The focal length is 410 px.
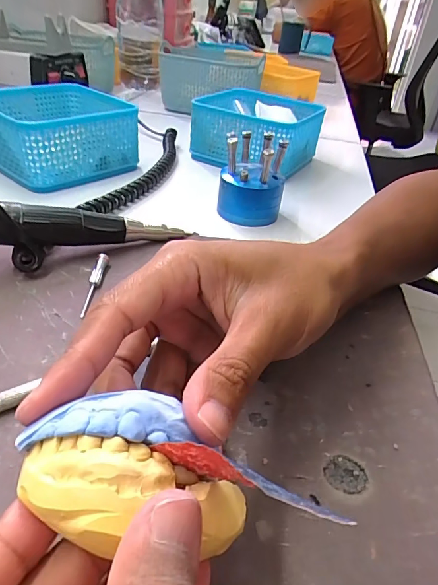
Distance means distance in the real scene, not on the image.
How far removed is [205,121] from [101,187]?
0.14 meters

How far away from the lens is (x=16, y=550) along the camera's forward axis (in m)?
0.10

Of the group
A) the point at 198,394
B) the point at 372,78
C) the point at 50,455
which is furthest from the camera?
the point at 372,78

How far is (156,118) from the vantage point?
66.4cm

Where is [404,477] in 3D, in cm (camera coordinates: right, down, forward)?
(8.2, 8.2, 18.1)

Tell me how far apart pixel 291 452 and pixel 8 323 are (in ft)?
0.56

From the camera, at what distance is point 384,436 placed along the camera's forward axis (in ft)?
0.64

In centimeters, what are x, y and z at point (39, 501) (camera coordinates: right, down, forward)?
(-4.6, 5.4, 10.4)

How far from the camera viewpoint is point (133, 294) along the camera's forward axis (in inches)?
5.87

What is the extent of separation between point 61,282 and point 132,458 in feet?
0.61

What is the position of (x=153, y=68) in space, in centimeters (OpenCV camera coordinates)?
(-12.9, -43.9, 79.5)

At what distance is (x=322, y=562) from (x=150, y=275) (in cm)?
12.5

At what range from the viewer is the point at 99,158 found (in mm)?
408

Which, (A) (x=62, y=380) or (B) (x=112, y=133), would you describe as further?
(B) (x=112, y=133)

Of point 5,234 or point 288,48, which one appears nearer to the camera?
point 5,234

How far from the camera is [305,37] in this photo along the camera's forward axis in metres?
1.50

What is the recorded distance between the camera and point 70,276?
277 millimetres

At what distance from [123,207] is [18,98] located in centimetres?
20.6

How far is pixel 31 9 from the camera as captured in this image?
778mm

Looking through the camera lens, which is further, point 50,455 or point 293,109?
point 293,109

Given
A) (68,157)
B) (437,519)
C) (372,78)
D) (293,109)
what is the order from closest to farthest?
(437,519), (68,157), (293,109), (372,78)

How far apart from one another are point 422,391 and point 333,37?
1.91 metres

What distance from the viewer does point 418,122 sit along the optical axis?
2.08 meters
